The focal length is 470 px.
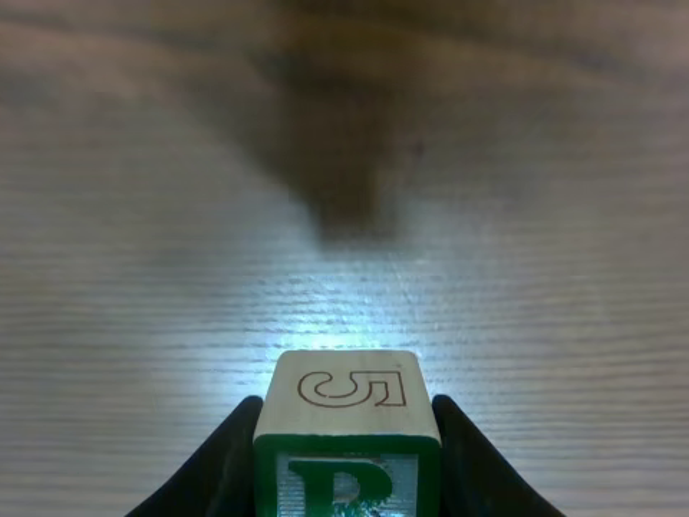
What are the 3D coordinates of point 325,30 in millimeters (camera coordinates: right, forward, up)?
(-5, 131, 64)

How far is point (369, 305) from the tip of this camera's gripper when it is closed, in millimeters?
65

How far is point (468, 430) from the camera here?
3.07 inches

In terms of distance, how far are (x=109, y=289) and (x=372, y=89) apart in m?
0.106

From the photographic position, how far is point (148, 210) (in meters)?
0.146

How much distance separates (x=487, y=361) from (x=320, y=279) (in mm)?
65

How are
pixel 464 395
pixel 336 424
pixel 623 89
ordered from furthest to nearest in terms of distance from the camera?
pixel 464 395
pixel 623 89
pixel 336 424

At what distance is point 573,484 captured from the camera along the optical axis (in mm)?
180

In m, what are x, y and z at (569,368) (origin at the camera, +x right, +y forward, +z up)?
(0.079, 0.164, -0.039)

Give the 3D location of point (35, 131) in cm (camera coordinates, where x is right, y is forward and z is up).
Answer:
(-9.3, 13.8, 3.8)

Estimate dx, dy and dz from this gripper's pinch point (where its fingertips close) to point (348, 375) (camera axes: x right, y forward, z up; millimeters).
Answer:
(3, -6, 11)

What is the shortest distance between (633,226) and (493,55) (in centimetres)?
7.1

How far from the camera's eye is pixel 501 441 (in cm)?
17.4

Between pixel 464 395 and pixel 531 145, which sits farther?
pixel 464 395

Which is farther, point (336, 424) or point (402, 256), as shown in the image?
point (402, 256)

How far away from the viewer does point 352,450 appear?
72mm

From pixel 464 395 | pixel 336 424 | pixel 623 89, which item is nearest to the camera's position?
pixel 336 424

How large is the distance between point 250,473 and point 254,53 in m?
0.110

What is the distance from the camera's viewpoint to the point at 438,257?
0.151 m

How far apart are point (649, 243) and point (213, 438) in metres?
0.146

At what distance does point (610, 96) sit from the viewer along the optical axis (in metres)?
0.136

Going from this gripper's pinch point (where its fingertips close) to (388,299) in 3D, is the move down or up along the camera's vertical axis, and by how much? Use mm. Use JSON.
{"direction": "up", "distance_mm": 20}

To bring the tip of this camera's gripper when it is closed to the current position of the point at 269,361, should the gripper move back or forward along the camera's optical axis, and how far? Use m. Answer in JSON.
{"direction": "forward", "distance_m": 0.067}

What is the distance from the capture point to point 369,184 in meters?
0.144

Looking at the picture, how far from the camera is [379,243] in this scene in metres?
0.150

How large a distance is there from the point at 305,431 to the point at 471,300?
9.7 centimetres
